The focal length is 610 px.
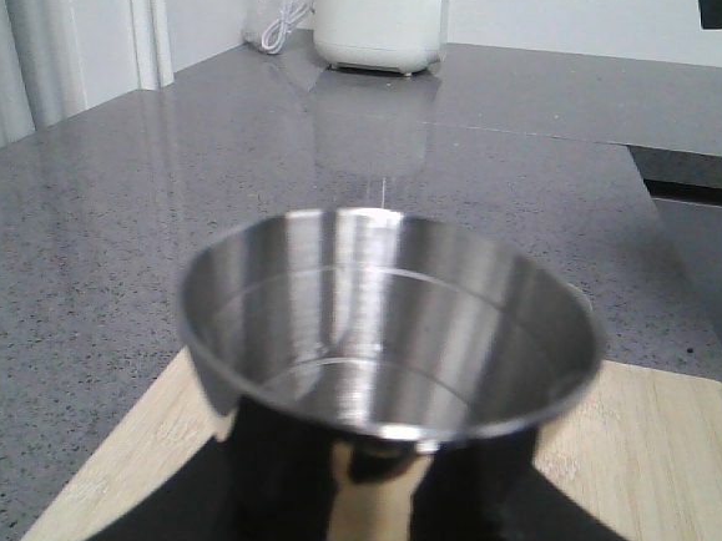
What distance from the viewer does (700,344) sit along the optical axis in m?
0.384

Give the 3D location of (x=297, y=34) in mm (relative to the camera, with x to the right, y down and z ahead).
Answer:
(-131, -485, 1248)

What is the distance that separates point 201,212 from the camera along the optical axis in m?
0.505

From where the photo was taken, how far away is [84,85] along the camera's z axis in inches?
28.38

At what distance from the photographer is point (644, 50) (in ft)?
3.963

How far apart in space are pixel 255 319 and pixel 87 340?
0.275 m

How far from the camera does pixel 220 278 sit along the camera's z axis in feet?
0.336

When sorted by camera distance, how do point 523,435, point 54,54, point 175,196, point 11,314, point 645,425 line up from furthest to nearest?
1. point 54,54
2. point 175,196
3. point 11,314
4. point 645,425
5. point 523,435

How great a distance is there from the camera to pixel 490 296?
115 millimetres

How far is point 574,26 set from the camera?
1204mm

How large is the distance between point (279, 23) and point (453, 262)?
1071 mm

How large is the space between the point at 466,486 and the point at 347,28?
95.5 centimetres

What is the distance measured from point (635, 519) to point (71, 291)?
336mm

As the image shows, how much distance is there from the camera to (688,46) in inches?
46.92

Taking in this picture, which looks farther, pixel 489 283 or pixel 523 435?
pixel 489 283

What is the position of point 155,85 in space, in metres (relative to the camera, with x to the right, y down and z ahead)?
(-0.280, -0.252, 0.832)

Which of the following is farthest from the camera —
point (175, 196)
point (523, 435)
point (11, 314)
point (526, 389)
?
point (175, 196)

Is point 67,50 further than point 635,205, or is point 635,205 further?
point 67,50

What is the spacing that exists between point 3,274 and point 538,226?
0.402 m

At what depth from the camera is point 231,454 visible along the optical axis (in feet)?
0.236

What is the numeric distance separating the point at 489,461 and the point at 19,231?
18.79 inches

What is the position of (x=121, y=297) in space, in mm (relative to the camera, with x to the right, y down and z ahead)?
(-151, 17, 391)

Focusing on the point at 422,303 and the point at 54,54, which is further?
the point at 54,54
